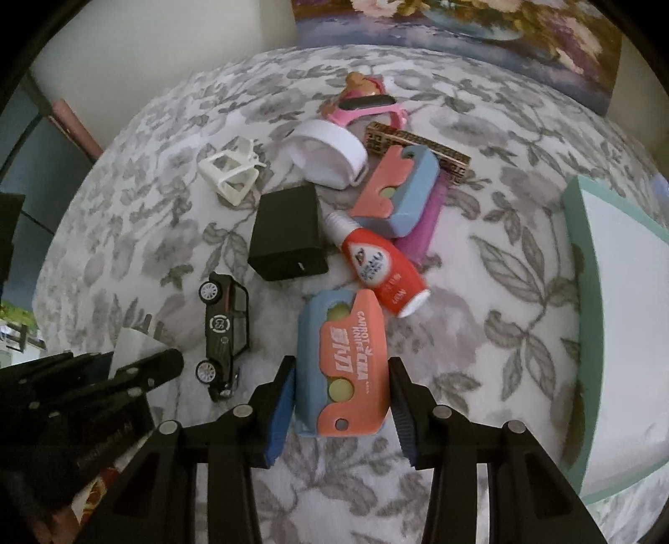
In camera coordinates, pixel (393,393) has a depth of 9.9 centimeters.
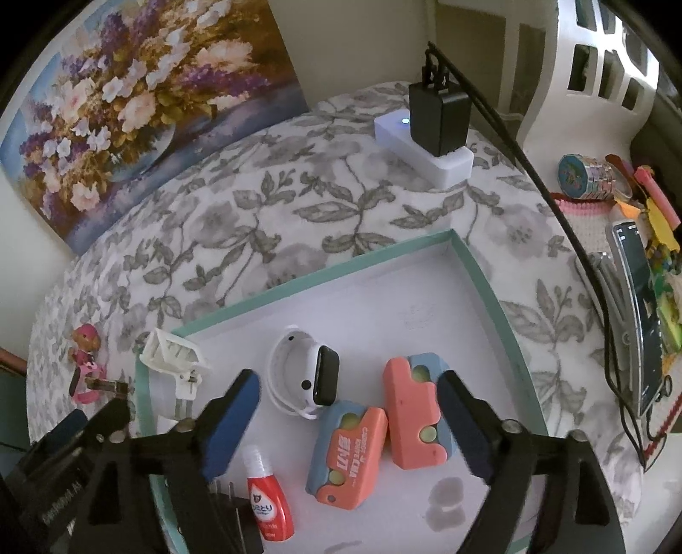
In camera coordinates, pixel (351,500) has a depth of 12.5 centimeters.
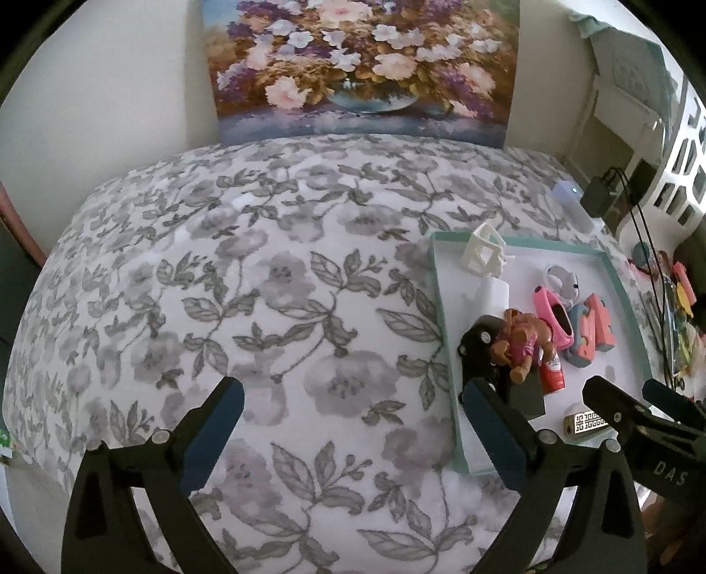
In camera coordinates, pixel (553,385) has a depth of 19.1 centimeters.
